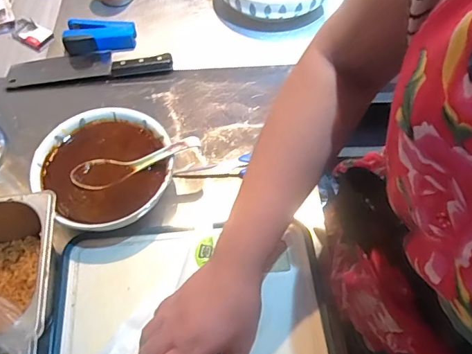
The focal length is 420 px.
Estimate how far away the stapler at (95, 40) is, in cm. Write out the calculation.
Edges: (62, 37), (136, 37)
True size parallel to the image plane ≈ 12.6 cm
Apparent size = 136 − 62 = 74 px
Distance = focal length × true size ÷ apparent size = 420 × 12.6 ÷ 74 = 71.5 cm
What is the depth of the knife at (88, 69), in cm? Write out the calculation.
Edges: (6, 76), (172, 59)
True size parallel to the image plane ≈ 27.6 cm
Apparent size = √((172 − 6)² + (76 − 59)²) = 167 px
Distance = focal length × true size ÷ apparent size = 420 × 27.6 ÷ 167 = 69.4 cm
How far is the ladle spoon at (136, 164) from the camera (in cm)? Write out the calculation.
Edges: (69, 177), (200, 146)
True size parallel to the image plane ≈ 17.1 cm
Apparent size = √((200 − 69)² + (177 − 146)²) = 135 px
Distance = focal length × true size ÷ apparent size = 420 × 17.1 ÷ 135 = 53.2 cm
